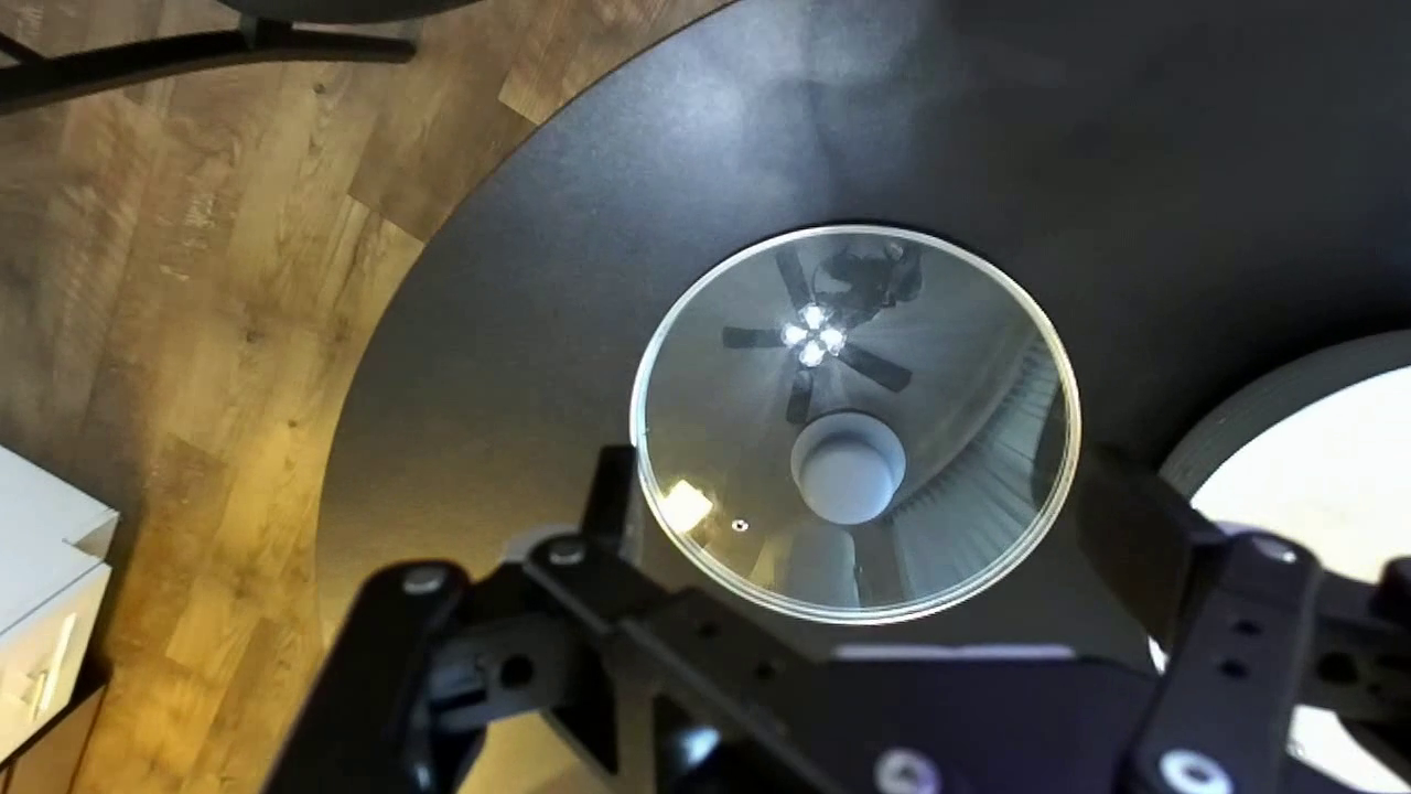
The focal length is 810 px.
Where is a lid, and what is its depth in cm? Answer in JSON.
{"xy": [854, 389], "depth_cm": 49.0}
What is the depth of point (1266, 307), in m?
0.432
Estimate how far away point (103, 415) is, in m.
1.604
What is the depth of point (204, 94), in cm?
130.5
